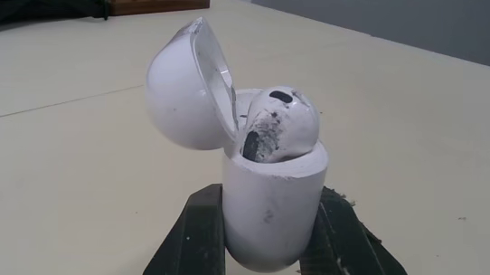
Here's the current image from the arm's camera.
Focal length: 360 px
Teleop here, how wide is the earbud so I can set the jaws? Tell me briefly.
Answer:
About 1.4cm, judging by the image.
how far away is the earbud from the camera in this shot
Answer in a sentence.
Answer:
It's 6.6cm away.
